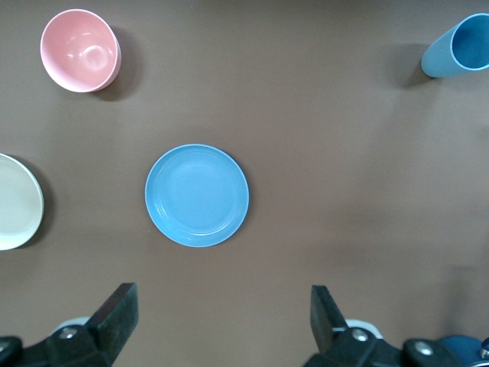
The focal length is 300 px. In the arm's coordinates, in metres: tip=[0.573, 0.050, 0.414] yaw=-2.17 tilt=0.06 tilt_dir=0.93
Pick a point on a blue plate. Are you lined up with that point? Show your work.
Blue plate: pixel (197, 194)
Going straight down, the gripper lands at: (251, 191)
Gap right in the image ≈ -0.105 m
Gap up in the image ≈ -0.005 m
Image right, in the arm's axes = (cos(yaw), sin(yaw)) = (cos(-2.17), sin(-2.17)) = (-0.564, -0.826)
Image up, in the arm's axes = (-sin(yaw), cos(yaw)) = (0.826, -0.564)
Move = gap right * image right + gap up * image up = -0.105 * (-0.564, -0.826) + (-0.005) * (0.826, -0.564) = (0.055, 0.090) m
Target = tip + move = (0.573, 0.050) + (0.055, 0.090) = (0.628, 0.140) m
Length of the move = sqrt(0.055^2 + 0.090^2) = 0.105 m
Lined up (within 0.02 m)? 0.105 >= 0.02, so no
